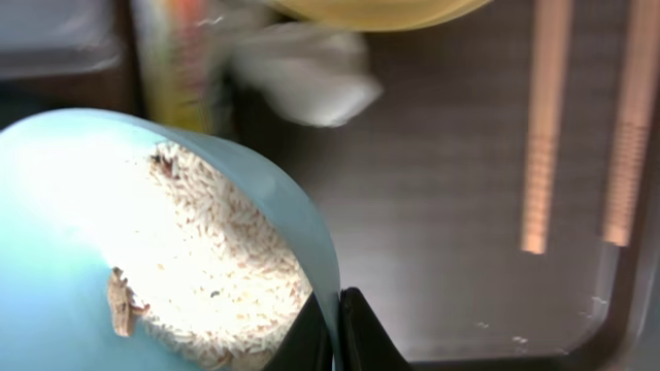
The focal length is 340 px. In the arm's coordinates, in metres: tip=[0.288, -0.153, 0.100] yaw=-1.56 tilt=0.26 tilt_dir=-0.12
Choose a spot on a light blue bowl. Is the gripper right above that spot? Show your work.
Light blue bowl: at (58, 145)
Where the gripper would land: (324, 208)
Error right in the image ≈ -0.083 m
Error up in the image ≈ 0.044 m
Image right, in the arm's axes = (cos(yaw), sin(yaw)) = (cos(-1.56), sin(-1.56)) = (0.011, -1.000)
Image up, in the arm's axes = (-sin(yaw), cos(yaw)) = (1.000, 0.011)
Move = error right × image right + error up × image up = -0.083 × (0.011, -1.000) + 0.044 × (1.000, 0.011) = (0.043, 0.083) m
New position = tip + move = (0.288, -0.153) + (0.043, 0.083) = (0.331, -0.070) m
Distance to move = √(0.043² + 0.083²) = 0.093 m
Lined up (within 0.02 m)? 0.093 ≥ 0.02, so no
